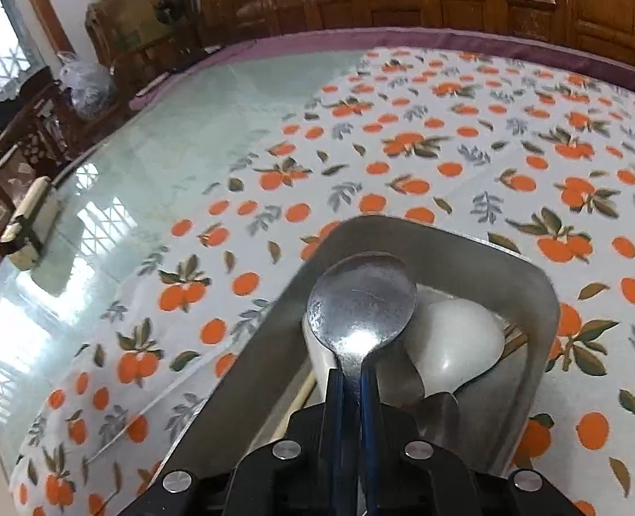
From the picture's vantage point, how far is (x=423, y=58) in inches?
18.07

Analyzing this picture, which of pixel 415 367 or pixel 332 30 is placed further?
pixel 332 30

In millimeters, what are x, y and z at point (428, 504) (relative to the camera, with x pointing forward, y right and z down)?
(57, 22, 51)

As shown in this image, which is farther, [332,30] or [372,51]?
[332,30]

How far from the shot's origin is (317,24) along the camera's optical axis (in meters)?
1.19

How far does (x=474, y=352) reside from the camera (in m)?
0.15

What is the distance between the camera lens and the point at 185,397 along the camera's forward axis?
20.7cm

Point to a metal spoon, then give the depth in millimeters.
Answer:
(362, 310), 132 millimeters

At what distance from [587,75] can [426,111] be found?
0.65m

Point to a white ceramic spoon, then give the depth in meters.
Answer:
(459, 339), 0.158 meters

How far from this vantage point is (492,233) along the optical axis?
0.732 feet

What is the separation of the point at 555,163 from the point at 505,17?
93.4 cm

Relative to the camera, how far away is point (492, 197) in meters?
0.24

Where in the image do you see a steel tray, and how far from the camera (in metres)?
(541, 304), 0.140 metres

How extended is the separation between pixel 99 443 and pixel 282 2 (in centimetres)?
159.8

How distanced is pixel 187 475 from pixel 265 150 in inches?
13.94

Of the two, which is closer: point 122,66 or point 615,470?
point 615,470

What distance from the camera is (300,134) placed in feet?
1.24

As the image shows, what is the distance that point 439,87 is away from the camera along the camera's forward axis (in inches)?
15.17

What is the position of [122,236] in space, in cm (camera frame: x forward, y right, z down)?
(37.0, -23.2, -3.0)
